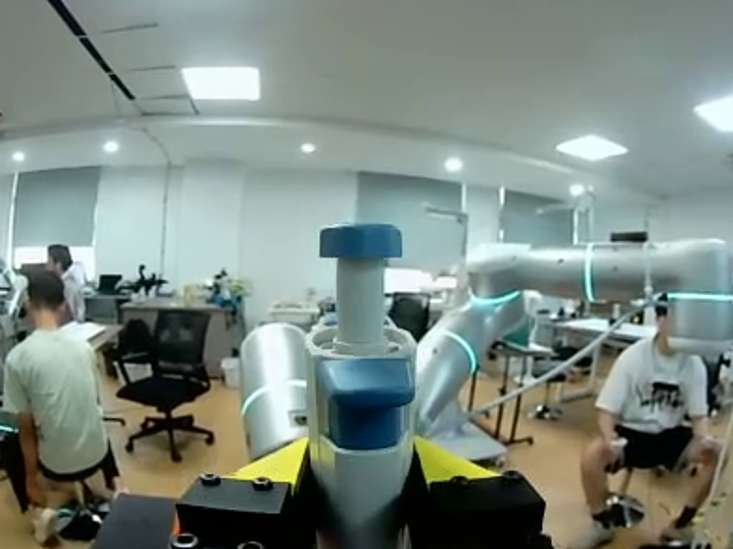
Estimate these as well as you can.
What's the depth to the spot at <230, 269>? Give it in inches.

194.2 in

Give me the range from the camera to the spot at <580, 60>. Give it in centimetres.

208.2 cm

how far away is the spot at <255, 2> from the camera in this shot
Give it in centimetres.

174.1 cm

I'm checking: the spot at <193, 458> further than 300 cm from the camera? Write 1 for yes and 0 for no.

0

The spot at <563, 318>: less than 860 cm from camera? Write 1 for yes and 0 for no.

1

